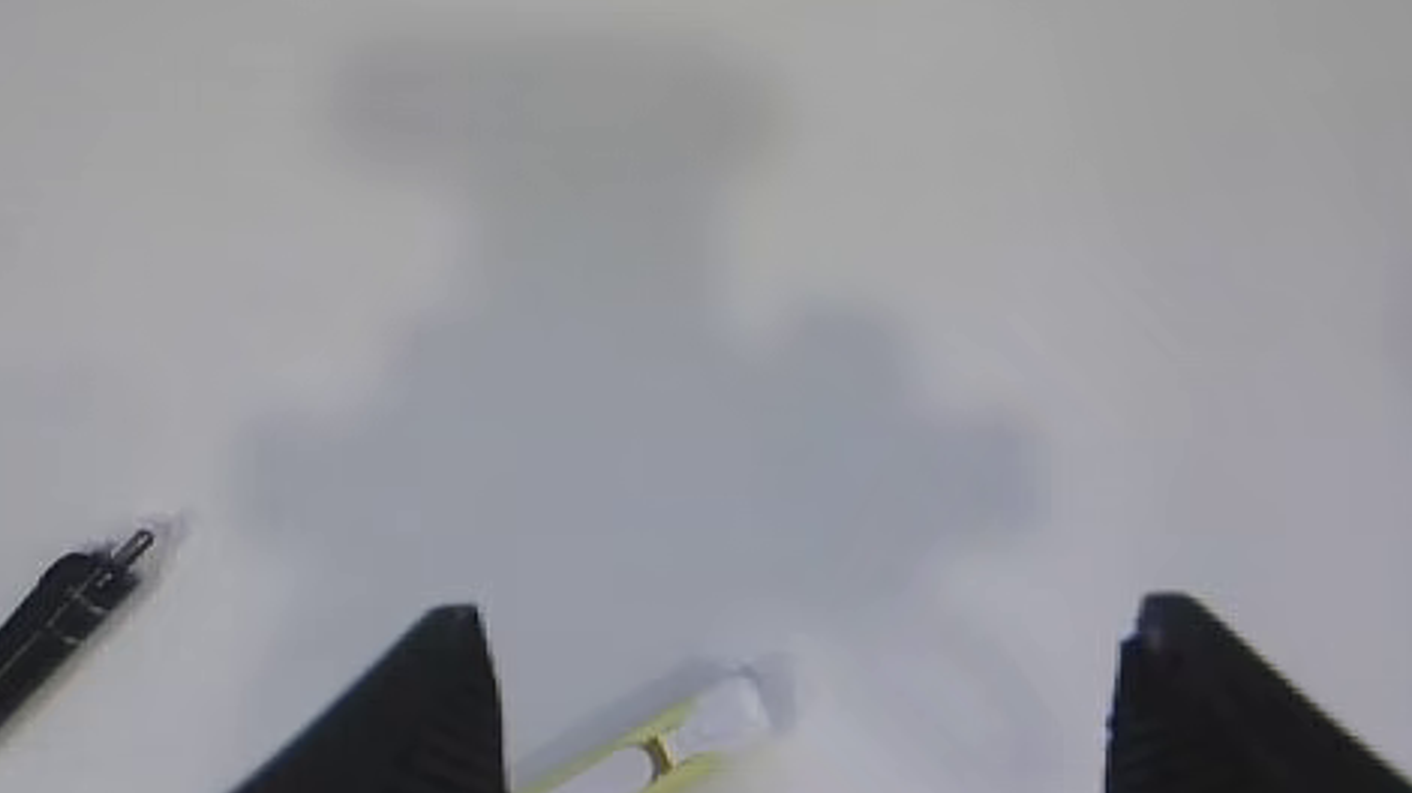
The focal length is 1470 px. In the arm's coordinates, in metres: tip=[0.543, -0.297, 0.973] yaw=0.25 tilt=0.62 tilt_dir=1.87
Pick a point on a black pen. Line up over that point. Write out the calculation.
Black pen: at (73, 599)
Going straight down, the gripper lands at: (814, 626)
Gap right in the image ≈ -0.150 m
Gap up in the image ≈ 0.007 m
Image right, in the arm's axes = (cos(yaw), sin(yaw)) = (cos(0.25), sin(0.25)) = (0.969, 0.247)
Image up, in the arm's axes = (-sin(yaw), cos(yaw)) = (-0.247, 0.969)
Move = gap right × image right + gap up × image up = -0.150 × (0.969, 0.247) + 0.007 × (-0.247, 0.969) = (-0.147, -0.030) m
Goal = tip + move = (0.543, -0.297) + (-0.147, -0.030) = (0.396, -0.327) m
Length of the move = √((-0.147)² + (-0.030)²) = 0.150 m
Lined up before moving (within 0.02 m)? 0.150 ≥ 0.02, so no
